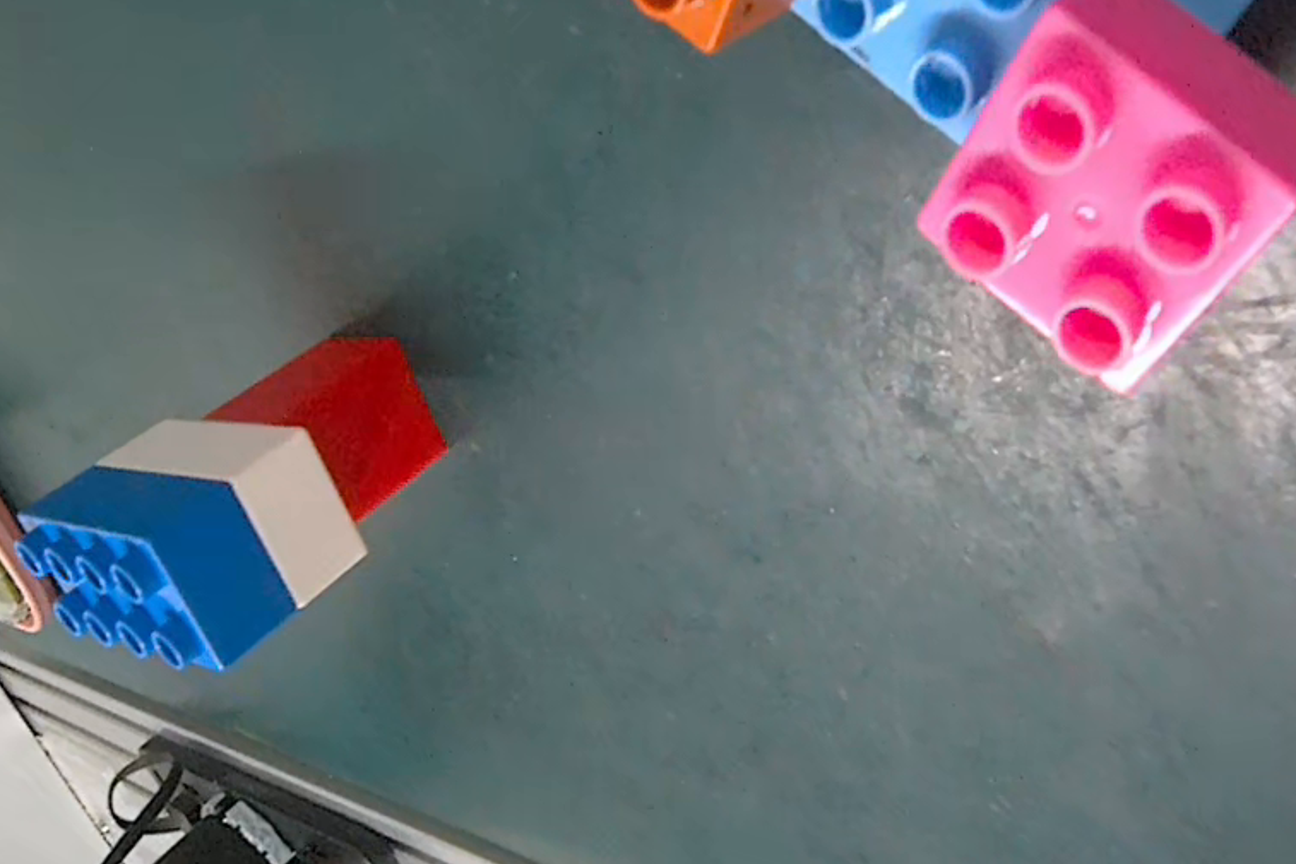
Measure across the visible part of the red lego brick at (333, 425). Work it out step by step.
Actual size ≈ 4.0 cm
Edge pixels: (292, 362), (384, 502)
Size in the image = √((384 − 292)² + (502 − 362)²) = 168 px
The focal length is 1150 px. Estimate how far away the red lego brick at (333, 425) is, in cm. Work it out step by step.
Depth = focal length × actual size ÷ size in the image = 1150 × 4.0 ÷ 168 = 27.4 cm
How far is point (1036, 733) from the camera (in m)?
0.226
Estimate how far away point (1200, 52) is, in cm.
12.6
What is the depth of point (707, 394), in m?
0.234
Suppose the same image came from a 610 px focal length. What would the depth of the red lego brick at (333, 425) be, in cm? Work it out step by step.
Depth = focal length × actual size ÷ size in the image = 610 × 4.0 ÷ 168 = 14.5 cm
